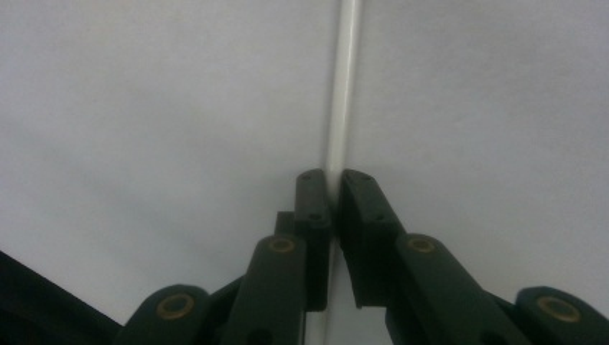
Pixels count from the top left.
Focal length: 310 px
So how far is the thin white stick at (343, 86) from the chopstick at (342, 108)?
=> The distance is about 0.3 in.
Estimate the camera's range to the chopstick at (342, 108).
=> 4.2 in from the camera.
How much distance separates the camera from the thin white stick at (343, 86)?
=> Its depth is about 4.2 in.
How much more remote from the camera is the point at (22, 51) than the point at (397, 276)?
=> By about 1.7 in.
